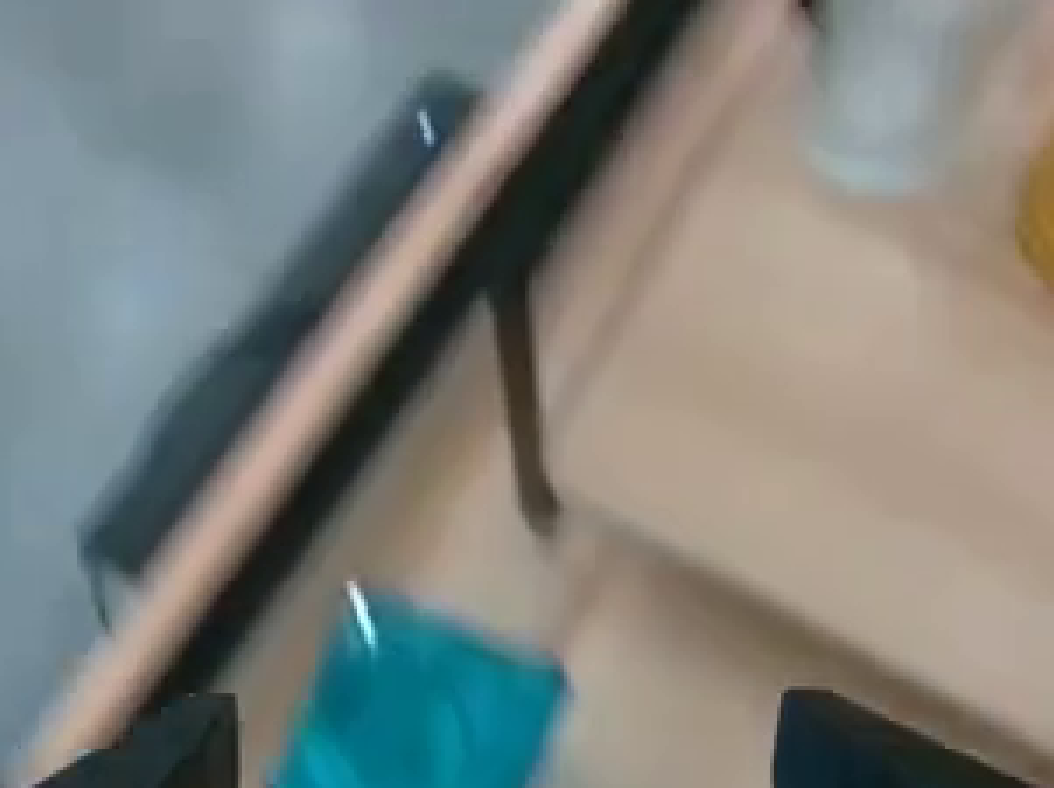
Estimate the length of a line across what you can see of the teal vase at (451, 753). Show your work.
Physical size ≈ 6.5 cm
Endpoints: (311, 698), (532, 786)
Apparent size = √((532 − 311)² + (786 − 698)²) = 238 px
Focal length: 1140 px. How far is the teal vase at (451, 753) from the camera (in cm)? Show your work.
Depth = focal length × physical size ÷ apparent size = 1140 × 6.5 ÷ 238 = 31.1 cm
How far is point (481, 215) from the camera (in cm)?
42.8
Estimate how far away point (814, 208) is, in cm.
38.0
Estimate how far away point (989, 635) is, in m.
0.341
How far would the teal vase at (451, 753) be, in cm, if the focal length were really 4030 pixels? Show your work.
Depth = focal length × physical size ÷ apparent size = 4030 × 6.5 ÷ 238 = 110.1 cm
